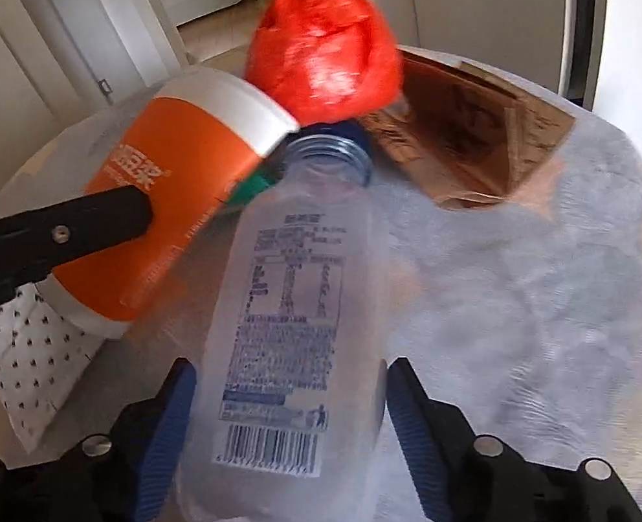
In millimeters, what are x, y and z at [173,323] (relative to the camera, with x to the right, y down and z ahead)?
(-65, 28, 167)

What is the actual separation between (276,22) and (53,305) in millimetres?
144

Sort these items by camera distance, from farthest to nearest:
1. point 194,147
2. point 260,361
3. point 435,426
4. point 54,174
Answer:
1. point 54,174
2. point 194,147
3. point 260,361
4. point 435,426

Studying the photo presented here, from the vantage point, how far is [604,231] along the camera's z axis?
0.143 meters

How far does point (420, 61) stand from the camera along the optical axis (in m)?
0.157

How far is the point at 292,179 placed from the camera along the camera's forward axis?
0.147m

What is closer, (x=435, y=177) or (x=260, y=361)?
(x=260, y=361)

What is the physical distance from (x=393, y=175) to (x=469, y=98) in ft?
0.183

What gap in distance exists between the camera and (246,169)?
0.138 metres

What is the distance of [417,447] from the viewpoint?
86mm

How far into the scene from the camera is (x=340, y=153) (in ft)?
0.510

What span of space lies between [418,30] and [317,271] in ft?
3.187

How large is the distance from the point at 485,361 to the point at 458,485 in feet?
0.225

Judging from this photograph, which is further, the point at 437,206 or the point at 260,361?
the point at 437,206

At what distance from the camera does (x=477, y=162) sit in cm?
15.3

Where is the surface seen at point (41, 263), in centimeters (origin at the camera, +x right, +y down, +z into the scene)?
(-7.7, 0.0, 9.2)

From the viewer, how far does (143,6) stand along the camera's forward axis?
164.8cm
